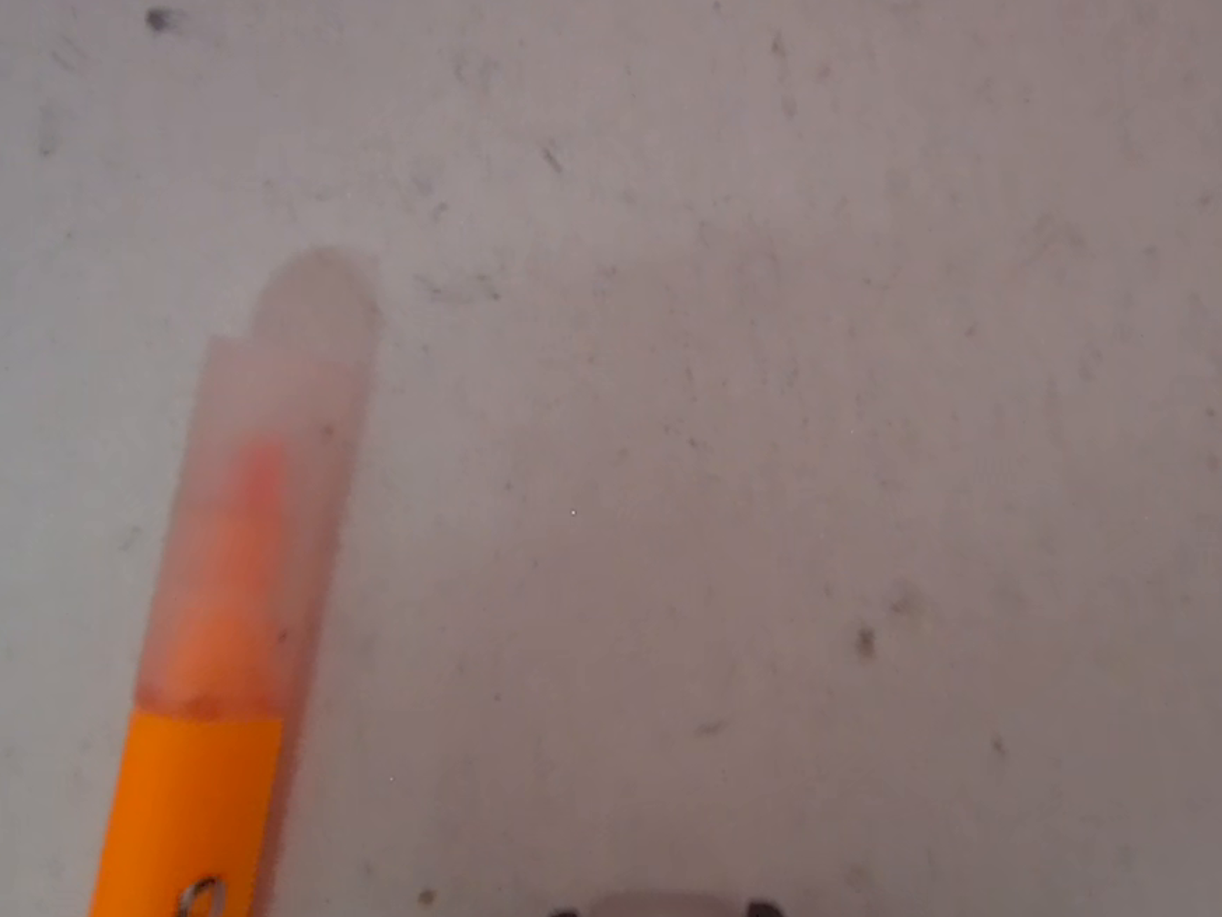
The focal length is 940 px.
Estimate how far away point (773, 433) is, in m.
0.102
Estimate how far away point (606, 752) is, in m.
0.101
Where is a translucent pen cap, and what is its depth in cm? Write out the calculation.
Location: (270, 448)
Endpoints: (214, 718), (310, 256)
Size in the image = √((310 - 214)² + (718 - 256)²) = 472 px
Physical size ≈ 4.8 cm
Distance = focal length × physical size / size in the image = 940 × 4.8 / 472 = 9.6 cm
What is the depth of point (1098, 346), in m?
0.100
